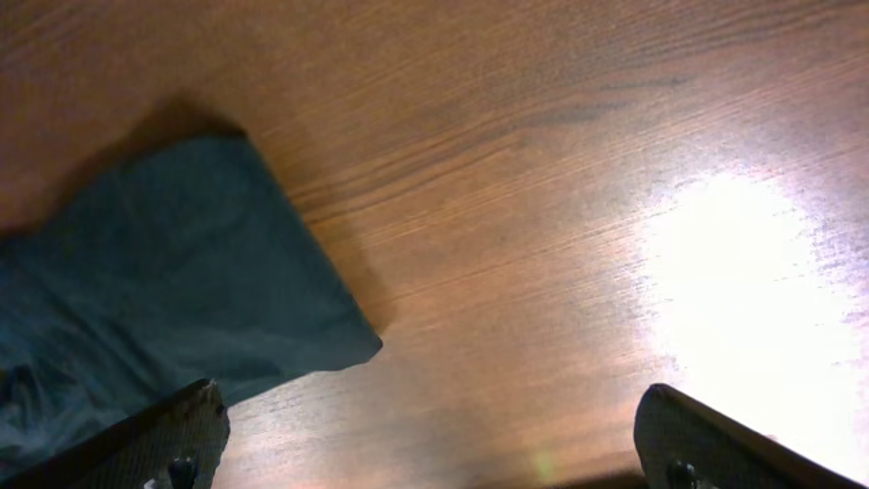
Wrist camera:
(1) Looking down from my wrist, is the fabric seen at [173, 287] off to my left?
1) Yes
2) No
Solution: 1)
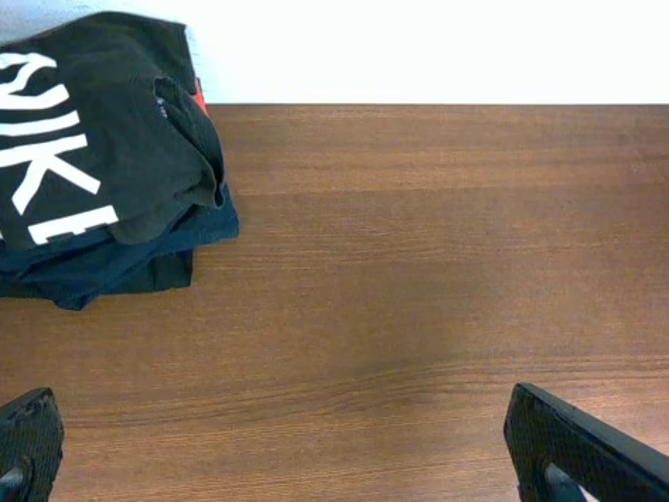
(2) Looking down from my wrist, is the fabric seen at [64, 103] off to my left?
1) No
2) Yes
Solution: 2)
